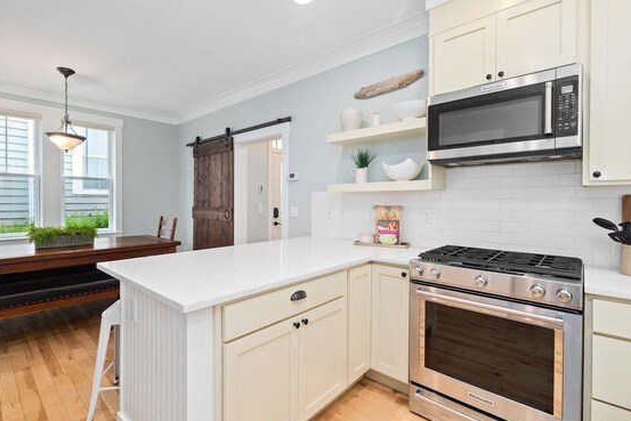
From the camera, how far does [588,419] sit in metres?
1.47

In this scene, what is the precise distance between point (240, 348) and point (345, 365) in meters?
0.87

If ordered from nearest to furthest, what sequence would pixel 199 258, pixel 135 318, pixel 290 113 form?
pixel 135 318 < pixel 199 258 < pixel 290 113

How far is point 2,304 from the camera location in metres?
2.42

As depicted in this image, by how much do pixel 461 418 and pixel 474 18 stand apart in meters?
2.26

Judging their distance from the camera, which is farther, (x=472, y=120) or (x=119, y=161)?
(x=119, y=161)

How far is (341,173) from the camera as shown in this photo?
303 cm

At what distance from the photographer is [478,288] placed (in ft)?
5.48

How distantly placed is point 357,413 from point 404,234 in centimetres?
129

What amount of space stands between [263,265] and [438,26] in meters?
1.86

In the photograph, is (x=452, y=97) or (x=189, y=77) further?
(x=189, y=77)

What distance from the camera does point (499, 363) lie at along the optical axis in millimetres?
1656

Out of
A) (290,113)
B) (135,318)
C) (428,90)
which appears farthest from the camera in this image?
(290,113)

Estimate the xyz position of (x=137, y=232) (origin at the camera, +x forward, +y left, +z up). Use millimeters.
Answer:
(4839, 2742, -330)

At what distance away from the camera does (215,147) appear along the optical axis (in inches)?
173

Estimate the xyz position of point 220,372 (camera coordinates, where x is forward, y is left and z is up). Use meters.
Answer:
(1.24, 0.37, -0.62)

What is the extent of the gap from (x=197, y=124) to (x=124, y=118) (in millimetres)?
1061

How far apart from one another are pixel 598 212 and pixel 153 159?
17.0 ft

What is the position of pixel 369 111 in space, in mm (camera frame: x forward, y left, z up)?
(2832, -456, 861)

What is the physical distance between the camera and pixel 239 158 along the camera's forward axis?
13.7ft

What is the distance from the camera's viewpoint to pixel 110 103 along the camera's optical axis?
14.4 ft

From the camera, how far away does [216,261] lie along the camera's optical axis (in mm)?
1817

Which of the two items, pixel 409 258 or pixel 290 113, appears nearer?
pixel 409 258
